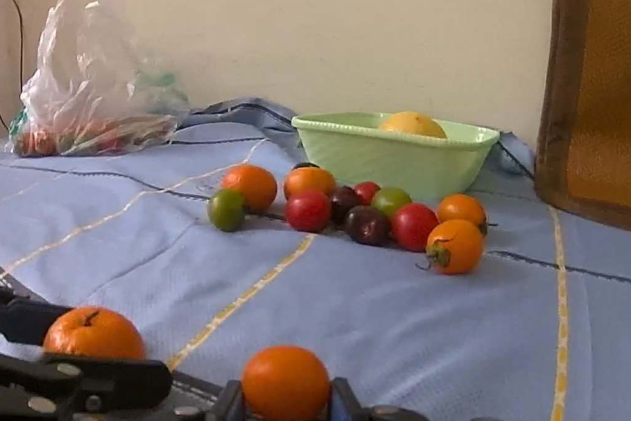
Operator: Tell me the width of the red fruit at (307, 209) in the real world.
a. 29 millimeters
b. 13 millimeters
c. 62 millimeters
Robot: a.
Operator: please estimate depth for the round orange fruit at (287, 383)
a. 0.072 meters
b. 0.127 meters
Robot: b.
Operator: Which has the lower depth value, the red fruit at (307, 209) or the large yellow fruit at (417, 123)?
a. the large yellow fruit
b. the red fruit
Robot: b.
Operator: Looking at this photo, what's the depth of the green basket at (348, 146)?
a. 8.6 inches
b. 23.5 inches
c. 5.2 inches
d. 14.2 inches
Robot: d.
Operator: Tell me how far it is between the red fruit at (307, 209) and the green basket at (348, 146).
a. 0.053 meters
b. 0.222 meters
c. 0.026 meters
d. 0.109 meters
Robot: d.
